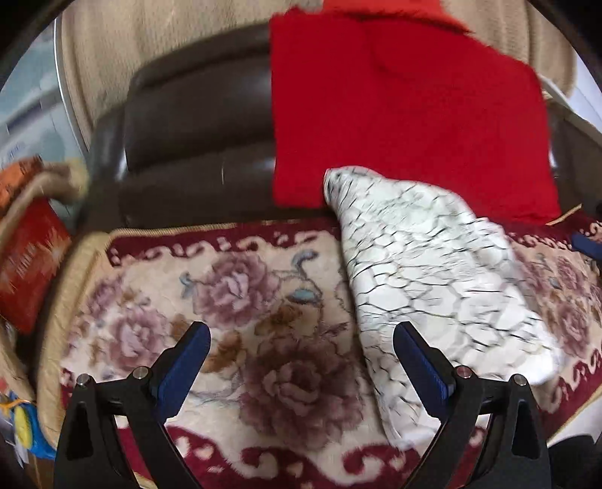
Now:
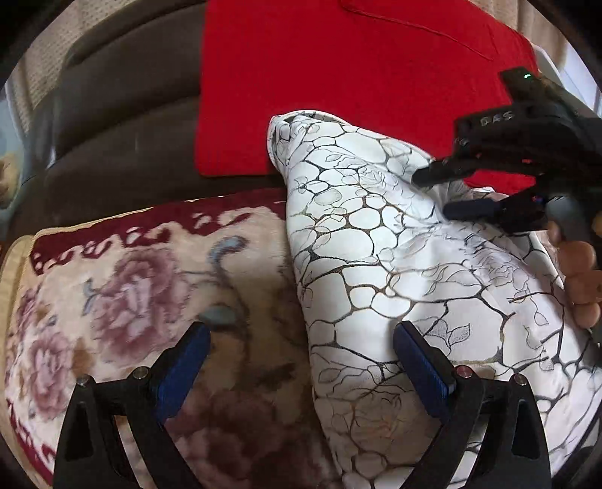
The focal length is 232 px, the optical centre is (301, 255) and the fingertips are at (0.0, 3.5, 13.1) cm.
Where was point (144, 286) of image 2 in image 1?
[243, 279]
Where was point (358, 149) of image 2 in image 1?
[382, 196]
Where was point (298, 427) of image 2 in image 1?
[348, 356]
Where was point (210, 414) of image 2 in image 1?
[295, 351]
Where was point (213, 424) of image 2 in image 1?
[297, 358]
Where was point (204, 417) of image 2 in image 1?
[291, 354]
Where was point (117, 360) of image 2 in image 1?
[221, 326]
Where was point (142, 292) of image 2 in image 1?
[242, 282]
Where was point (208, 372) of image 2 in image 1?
[295, 327]
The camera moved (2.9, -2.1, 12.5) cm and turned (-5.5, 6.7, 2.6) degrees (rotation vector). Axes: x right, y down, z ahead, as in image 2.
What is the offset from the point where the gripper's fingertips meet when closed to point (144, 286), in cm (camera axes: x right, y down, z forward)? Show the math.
Match in image 1: (243, 279)
Lens distortion: too large to triangulate
Estimated depth ~ 17.2 cm
Right of the camera ~ -14.1 cm
Down from the camera ~ 2.7 cm
Offset = (right, down, depth) - fingertips = (-14.1, 2.7, 17.2) - (0.0, 3.5, 13.1) = (-14.1, -0.8, 4.1) cm
Between the fingers? no
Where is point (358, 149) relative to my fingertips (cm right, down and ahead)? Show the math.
Match in image 1: (382, 196)
Lens distortion: too large to triangulate
Estimated depth ~ 17.9 cm
Right of the camera ~ 4.9 cm
Down from the camera ~ -9.1 cm
Offset = (right, down, depth) - fingertips = (4.9, -9.1, 17.9) - (0.0, 3.5, 13.1) = (4.9, -12.6, 4.8) cm
Between the fingers? no
